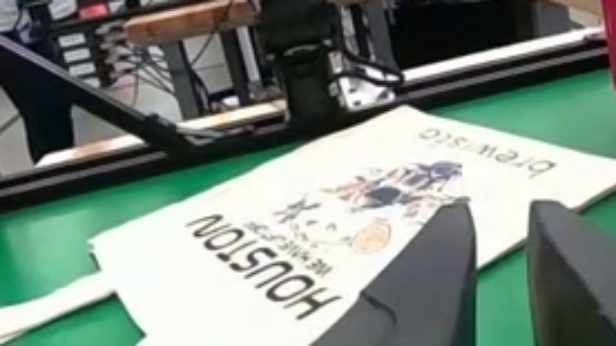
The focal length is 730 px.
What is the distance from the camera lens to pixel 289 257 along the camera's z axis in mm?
537

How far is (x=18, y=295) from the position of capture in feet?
1.977

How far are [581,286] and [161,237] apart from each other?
57.1 cm

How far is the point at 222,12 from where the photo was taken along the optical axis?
2241 mm

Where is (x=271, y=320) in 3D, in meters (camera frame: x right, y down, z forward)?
(-0.020, 0.090, 0.463)

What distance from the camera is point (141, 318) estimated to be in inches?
20.00

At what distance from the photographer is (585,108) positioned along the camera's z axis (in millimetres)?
660

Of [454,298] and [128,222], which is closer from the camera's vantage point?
[454,298]

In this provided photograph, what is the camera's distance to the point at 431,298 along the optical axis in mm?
72

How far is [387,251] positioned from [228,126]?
0.383m

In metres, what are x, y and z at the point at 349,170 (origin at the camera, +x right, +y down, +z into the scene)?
(0.040, -0.003, 0.663)

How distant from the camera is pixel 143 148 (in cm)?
83.1

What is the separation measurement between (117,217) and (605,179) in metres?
0.442

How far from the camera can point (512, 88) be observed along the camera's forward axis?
78.1cm

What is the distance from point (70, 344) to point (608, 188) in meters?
0.380

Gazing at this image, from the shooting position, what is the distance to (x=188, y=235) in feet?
2.025

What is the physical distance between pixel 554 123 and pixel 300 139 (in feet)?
0.908

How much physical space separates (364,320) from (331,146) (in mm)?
666

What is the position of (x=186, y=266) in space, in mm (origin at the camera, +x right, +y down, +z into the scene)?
(-87, 69, 565)
